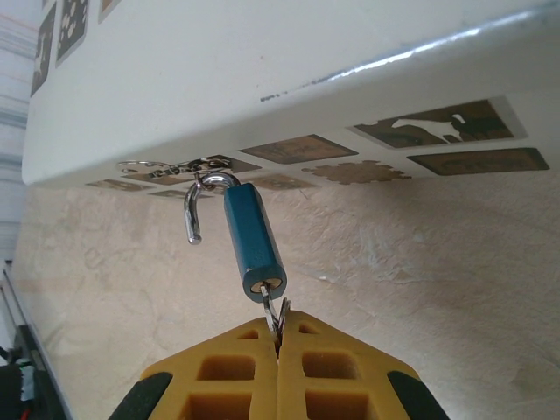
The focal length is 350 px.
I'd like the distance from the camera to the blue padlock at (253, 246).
81 mm
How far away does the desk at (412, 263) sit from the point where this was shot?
118 mm
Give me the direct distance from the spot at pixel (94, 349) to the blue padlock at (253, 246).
284 mm
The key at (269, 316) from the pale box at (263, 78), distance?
56 mm
